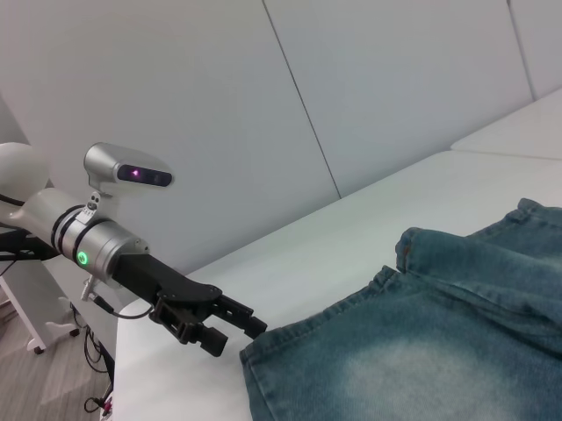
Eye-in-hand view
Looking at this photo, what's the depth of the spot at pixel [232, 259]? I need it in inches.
about 32.5 inches

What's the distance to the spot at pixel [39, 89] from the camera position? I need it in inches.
about 29.7 inches

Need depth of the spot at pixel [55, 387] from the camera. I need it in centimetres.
about 230.9 centimetres

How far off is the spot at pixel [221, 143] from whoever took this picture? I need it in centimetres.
about 83.9 centimetres

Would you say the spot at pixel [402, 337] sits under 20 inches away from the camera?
yep

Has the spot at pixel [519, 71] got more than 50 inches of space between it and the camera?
nope

